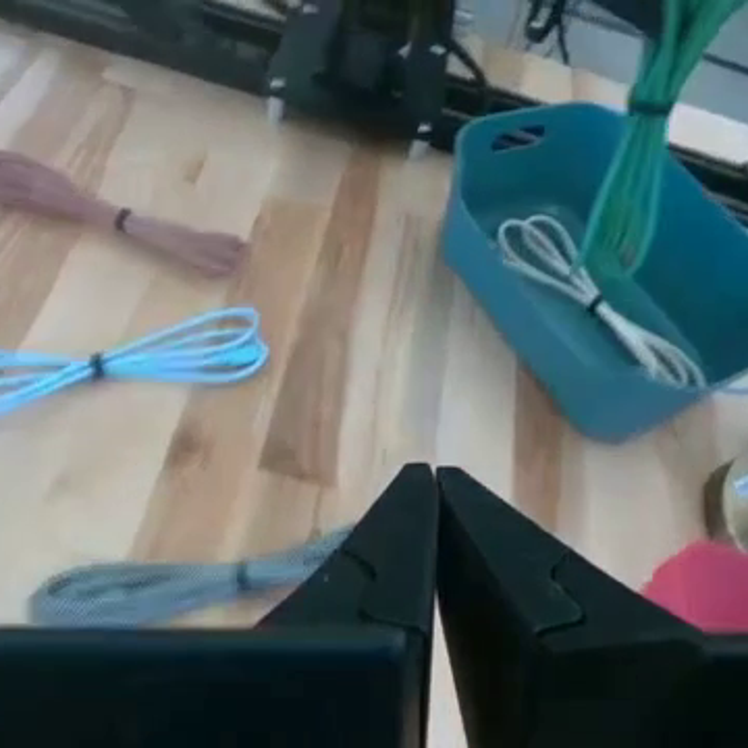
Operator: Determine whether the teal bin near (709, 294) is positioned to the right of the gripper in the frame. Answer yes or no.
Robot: Yes.
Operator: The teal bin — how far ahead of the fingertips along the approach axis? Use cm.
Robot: The teal bin is 31.5 cm ahead.
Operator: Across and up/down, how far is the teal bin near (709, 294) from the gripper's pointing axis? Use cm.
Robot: You'd move 19.9 cm to the right and 4.3 cm down.
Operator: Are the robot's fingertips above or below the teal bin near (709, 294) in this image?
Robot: In the image, the robot's fingertips are below the teal bin near (709, 294).
